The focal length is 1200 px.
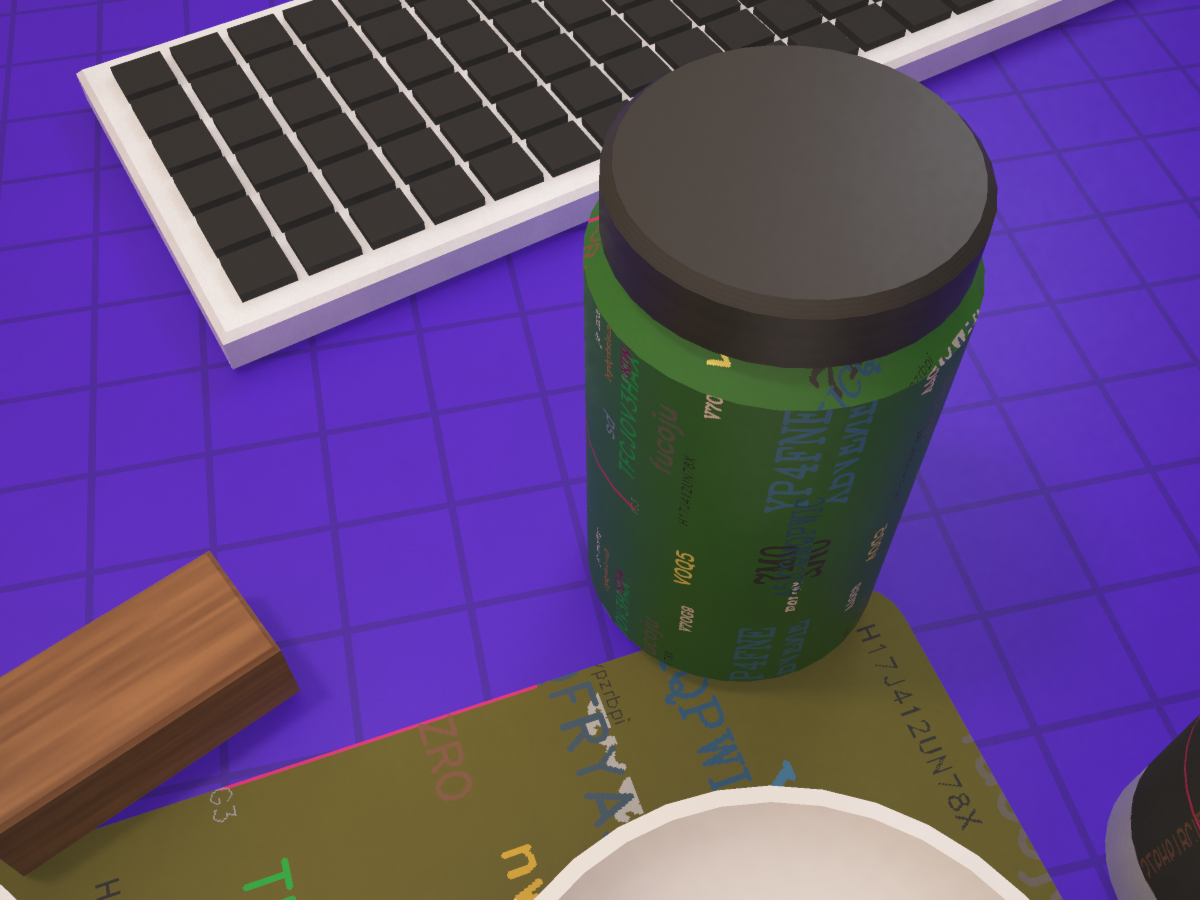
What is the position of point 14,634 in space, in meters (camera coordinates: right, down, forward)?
(-0.136, 0.043, 0.280)

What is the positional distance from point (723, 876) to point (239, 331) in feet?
0.608

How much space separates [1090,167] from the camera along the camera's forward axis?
1.221 feet

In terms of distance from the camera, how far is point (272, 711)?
269 mm

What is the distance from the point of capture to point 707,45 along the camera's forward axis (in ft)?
1.246

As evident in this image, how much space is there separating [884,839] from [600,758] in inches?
2.70

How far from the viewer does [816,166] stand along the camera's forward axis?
7.38 inches

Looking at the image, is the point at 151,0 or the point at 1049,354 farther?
the point at 151,0

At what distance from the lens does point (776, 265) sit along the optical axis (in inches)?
6.90

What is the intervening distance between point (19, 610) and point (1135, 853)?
250 millimetres

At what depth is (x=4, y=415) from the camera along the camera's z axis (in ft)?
1.039

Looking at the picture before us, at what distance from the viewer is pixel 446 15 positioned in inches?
15.30

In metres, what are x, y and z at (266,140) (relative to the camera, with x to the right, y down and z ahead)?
(-0.099, -0.092, 0.357)

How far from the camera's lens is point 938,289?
0.176 m

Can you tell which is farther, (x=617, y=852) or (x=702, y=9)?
(x=702, y=9)

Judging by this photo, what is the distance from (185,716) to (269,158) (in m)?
0.174
